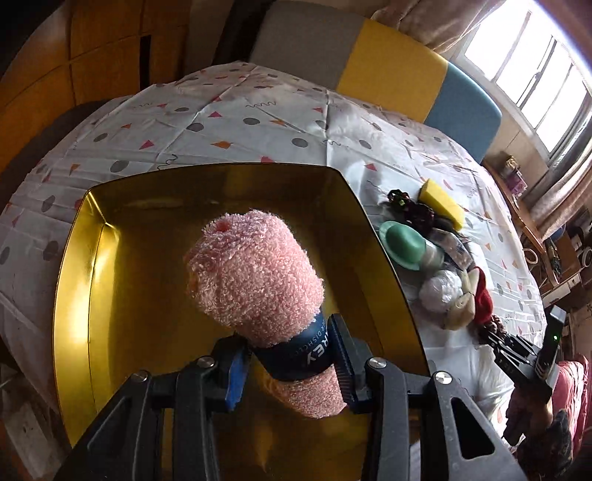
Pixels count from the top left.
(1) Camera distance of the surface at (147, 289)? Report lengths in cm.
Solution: 17.4 centimetres.
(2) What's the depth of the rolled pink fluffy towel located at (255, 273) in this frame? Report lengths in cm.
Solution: 7.5 centimetres.
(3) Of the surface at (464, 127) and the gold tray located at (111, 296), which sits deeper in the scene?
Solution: The surface at (464, 127).
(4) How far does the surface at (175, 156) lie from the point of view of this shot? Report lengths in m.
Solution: 0.265 metres.
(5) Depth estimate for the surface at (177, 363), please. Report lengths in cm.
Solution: 15.2 centimetres.
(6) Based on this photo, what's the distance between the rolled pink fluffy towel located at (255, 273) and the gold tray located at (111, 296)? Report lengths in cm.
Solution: 17.9 centimetres.
